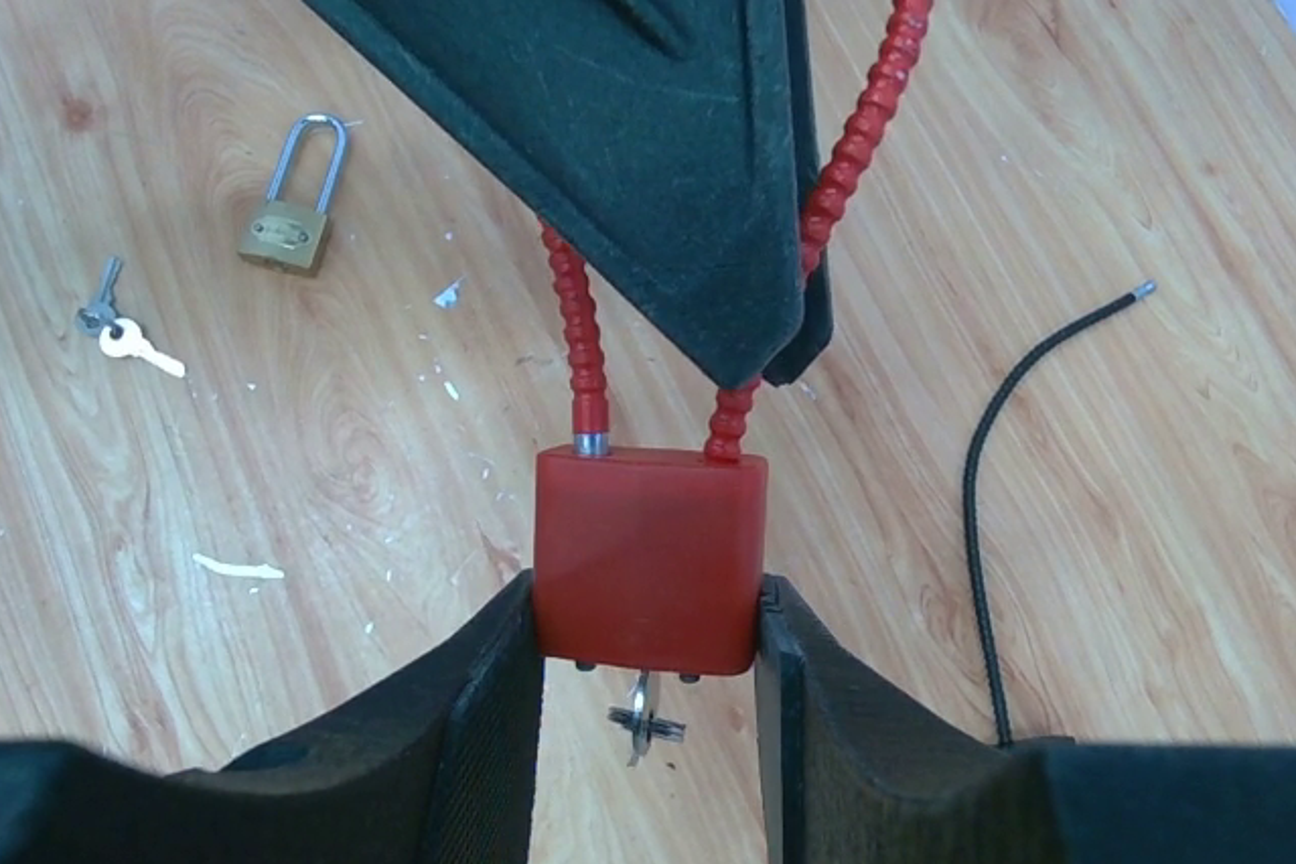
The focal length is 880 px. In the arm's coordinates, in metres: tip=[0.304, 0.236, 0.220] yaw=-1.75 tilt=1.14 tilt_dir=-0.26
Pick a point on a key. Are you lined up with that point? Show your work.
Key: pixel (122, 339)
Going straight down, the gripper lands at: (656, 596)
Gap right in the picture ≈ -0.189 m
Gap up in the picture ≈ 0.124 m
Picture right, in the arm's axes = (cos(yaw), sin(yaw)) = (cos(-1.75), sin(-1.75)) = (-0.178, -0.984)
Picture up, in the arm's axes = (-sin(yaw), cos(yaw)) = (0.984, -0.178)
Move = gap right * picture right + gap up * picture up = -0.189 * (-0.178, -0.984) + 0.124 * (0.984, -0.178) = (0.156, 0.164) m
Target = tip + move = (0.304, 0.236) + (0.156, 0.164) = (0.460, 0.400) m
Length of the move = sqrt(0.156^2 + 0.164^2) = 0.226 m
Lined up (within 0.02 m)? 0.226 >= 0.02, so no
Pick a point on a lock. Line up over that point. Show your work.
Lock: pixel (284, 238)
Going straight down, the gripper lands at: (656, 596)
Gap right in the picture ≈ -0.130 m
Gap up in the picture ≈ 0.169 m
Picture right, in the arm's axes = (cos(yaw), sin(yaw)) = (cos(-1.75), sin(-1.75)) = (-0.178, -0.984)
Picture up, in the arm's axes = (-sin(yaw), cos(yaw)) = (0.984, -0.178)
Move = gap right * picture right + gap up * picture up = -0.130 * (-0.178, -0.984) + 0.169 * (0.984, -0.178) = (0.189, 0.098) m
Target = tip + move = (0.304, 0.236) + (0.189, 0.098) = (0.493, 0.334) m
Length of the move = sqrt(0.189^2 + 0.098^2) = 0.213 m
Lined up before the move (within 0.02 m)? 0.213 >= 0.02, so no
